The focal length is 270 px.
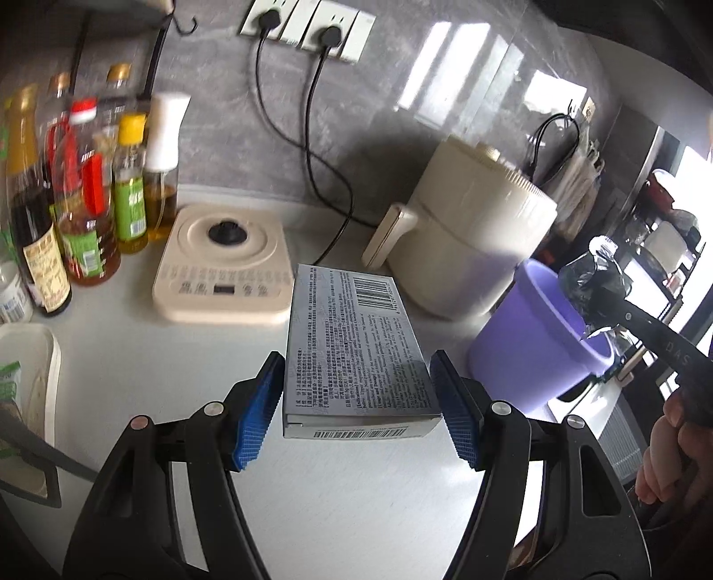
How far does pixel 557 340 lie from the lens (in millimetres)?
229

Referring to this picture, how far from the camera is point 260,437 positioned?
79 millimetres

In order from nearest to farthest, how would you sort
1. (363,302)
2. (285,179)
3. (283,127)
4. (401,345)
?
(401,345)
(363,302)
(283,127)
(285,179)

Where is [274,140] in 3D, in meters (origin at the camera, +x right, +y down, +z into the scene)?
(-0.125, -0.224, 0.368)

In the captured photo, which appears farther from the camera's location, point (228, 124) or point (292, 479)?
point (228, 124)

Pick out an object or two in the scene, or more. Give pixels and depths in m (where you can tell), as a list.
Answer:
- bucket [530,343]: 0.264 m
- cream induction hob [222,267]: 0.303 m
- wall sockets [308,26]
- cream air fryer [472,241]: 0.344 m
- wrapper [592,277]
- flat grey cardboard box [351,343]: 0.119 m

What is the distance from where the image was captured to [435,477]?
0.745ft

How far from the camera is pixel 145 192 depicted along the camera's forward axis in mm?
271

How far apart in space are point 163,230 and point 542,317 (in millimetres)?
504

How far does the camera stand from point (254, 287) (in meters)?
0.300

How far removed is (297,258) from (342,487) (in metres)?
0.319

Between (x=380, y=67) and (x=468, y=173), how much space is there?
219mm

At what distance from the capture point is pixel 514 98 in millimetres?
406

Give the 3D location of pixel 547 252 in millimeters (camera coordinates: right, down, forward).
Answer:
(626, -110, 730)

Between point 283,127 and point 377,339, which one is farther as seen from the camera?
point 283,127

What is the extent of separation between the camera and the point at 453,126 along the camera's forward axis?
1.417ft

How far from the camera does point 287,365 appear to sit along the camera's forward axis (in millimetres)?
102

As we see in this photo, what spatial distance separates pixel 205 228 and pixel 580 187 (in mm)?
880
